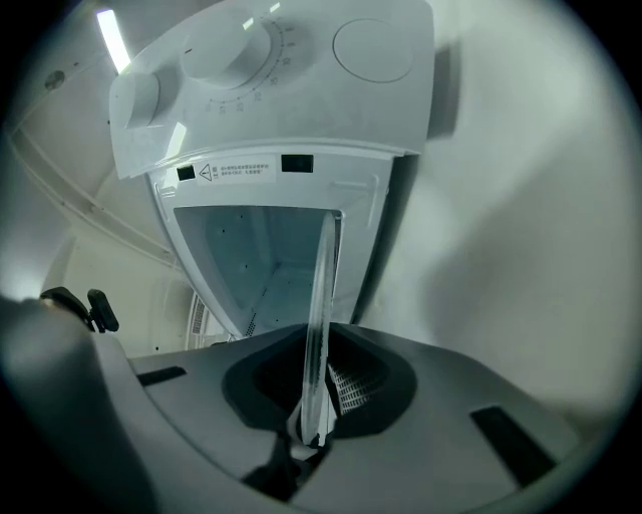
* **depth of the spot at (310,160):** 3.4 in
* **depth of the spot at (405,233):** 4.2 in
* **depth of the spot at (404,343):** 2.7 in
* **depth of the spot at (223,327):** 10.0 in
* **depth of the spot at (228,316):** 8.9 in
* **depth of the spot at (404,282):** 4.1 in
